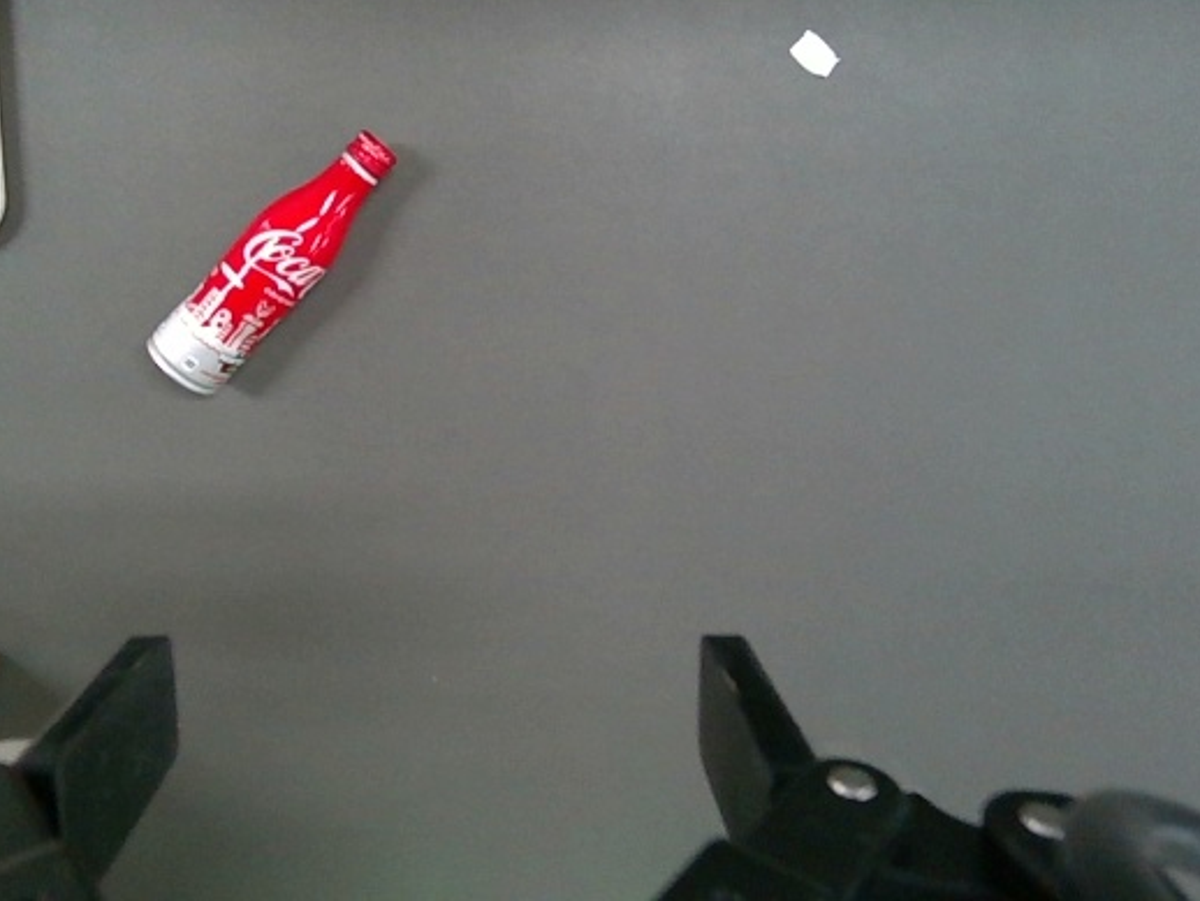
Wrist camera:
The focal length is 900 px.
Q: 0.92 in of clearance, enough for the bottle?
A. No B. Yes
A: A
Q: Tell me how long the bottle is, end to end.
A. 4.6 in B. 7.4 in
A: B
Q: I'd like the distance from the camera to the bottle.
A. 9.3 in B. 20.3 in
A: B
